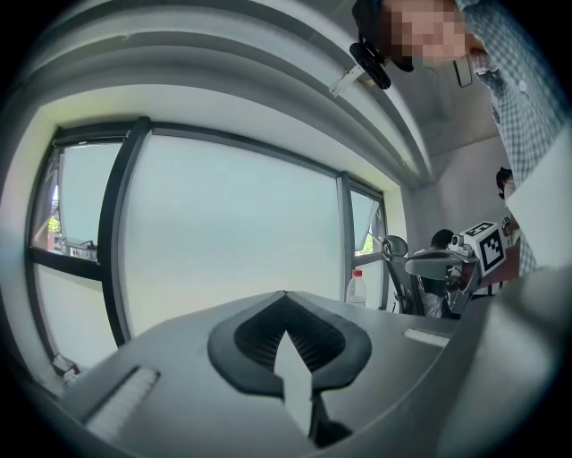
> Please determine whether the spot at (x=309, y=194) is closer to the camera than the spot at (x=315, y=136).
No
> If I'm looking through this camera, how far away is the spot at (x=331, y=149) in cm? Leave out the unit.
92.8
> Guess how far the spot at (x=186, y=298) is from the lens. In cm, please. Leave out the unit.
61.6
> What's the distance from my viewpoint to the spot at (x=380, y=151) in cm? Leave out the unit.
116.1
